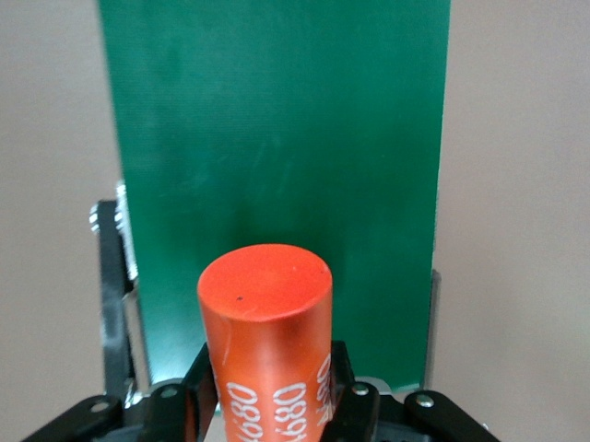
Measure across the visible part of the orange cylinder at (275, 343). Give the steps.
Physical size ~ 4.3 cm
Opposite edges: (207, 343), (330, 343)
Apparent size = 330 - 207 = 123 px
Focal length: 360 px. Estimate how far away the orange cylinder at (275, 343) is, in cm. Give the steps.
Distance = focal length * physical size / apparent size = 360 * 4.3 / 123 = 12.6 cm
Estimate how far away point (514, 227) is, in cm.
27.0
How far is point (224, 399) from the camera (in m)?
0.127
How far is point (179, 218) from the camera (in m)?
0.165
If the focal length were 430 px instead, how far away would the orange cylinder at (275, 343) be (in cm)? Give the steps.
Distance = focal length * physical size / apparent size = 430 * 4.3 / 123 = 15.0 cm
